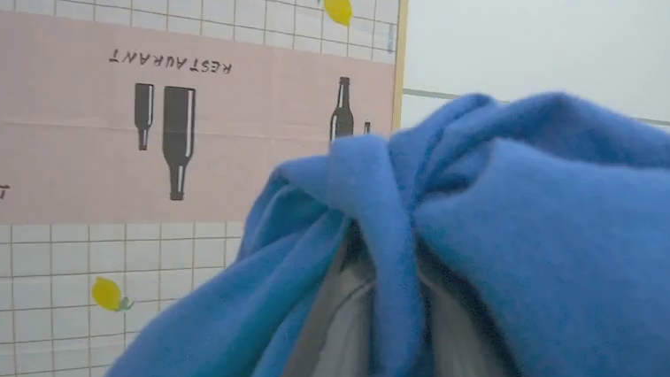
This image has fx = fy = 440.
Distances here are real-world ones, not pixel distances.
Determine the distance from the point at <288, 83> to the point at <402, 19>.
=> ~0.230m
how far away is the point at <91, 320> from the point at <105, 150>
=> ~0.251m
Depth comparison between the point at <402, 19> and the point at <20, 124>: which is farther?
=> The point at <402, 19>
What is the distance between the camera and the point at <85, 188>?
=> ~0.652m
